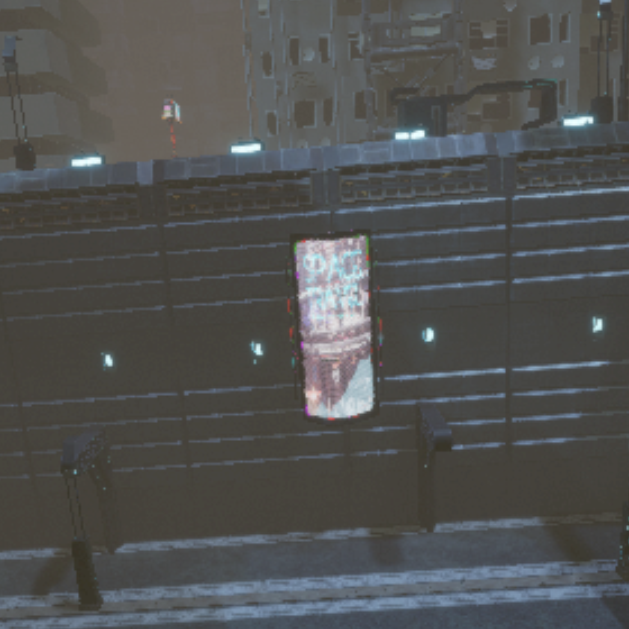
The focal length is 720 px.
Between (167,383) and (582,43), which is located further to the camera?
(582,43)

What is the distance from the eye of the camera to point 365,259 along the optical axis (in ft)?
83.7

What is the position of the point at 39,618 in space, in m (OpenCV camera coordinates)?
(-8.94, 9.90, 21.90)

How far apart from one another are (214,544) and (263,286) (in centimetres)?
994

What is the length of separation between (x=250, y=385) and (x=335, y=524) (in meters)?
6.41

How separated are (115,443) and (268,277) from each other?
8538mm

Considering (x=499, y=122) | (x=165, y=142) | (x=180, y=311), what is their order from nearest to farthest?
(x=180, y=311), (x=499, y=122), (x=165, y=142)

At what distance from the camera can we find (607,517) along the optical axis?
2676 centimetres

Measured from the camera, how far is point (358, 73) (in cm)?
3846

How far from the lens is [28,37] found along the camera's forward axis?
37.7 metres

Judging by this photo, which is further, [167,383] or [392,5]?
[392,5]

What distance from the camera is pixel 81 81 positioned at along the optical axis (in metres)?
44.4

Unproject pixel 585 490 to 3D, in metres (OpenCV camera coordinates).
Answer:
(10.27, 6.84, 27.18)

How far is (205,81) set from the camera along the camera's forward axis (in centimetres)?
6981

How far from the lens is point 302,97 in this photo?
38.6 m

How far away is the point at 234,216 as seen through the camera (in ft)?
84.0

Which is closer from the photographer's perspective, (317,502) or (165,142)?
(317,502)

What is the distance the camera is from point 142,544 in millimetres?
26726

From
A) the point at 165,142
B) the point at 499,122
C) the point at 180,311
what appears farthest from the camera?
the point at 165,142

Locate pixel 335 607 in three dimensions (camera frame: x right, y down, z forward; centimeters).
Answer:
(64, 925, 2159)

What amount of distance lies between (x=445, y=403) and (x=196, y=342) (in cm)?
936

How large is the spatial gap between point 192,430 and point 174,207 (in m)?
8.01

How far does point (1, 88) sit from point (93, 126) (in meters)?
7.14
